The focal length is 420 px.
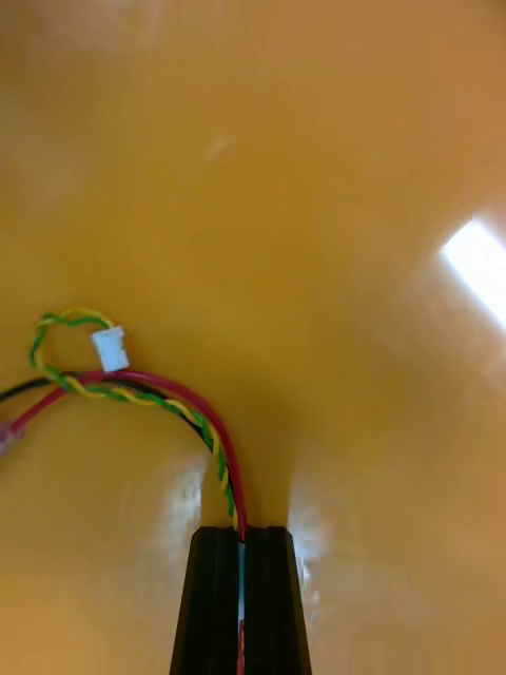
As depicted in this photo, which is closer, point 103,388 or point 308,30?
point 308,30

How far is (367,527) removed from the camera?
0.109 metres

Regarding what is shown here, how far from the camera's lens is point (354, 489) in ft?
0.342

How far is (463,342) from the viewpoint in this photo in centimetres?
8.9

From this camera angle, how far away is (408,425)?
0.319 ft

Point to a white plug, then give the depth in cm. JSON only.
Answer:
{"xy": [108, 347], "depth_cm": 9.2}

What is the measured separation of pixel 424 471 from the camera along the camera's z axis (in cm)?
10.2

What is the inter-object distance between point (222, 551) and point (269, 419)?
0.034 metres

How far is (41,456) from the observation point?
0.105 metres

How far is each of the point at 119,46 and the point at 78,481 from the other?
3.84 inches

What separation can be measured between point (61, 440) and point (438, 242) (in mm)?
97

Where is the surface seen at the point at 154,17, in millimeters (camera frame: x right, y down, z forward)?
(-15, -55, 71)

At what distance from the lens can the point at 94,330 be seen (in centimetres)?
9.2

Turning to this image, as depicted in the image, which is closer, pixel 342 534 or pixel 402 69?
pixel 402 69

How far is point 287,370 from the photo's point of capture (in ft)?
0.307

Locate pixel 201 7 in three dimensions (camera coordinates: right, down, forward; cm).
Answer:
(-0.7, -5.6, 7.0)

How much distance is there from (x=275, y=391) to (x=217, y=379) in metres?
0.014

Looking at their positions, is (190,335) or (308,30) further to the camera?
(190,335)
